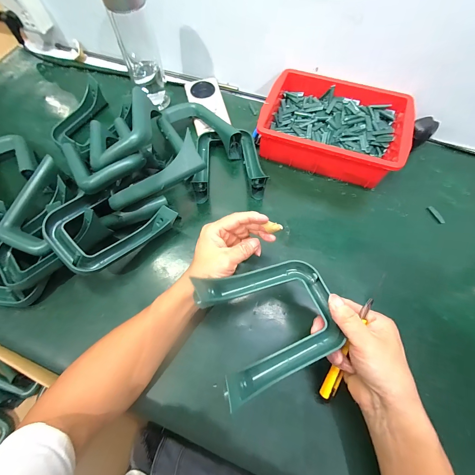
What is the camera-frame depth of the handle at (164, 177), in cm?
35.8
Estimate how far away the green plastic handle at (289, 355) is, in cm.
27.3
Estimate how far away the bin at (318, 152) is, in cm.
46.2
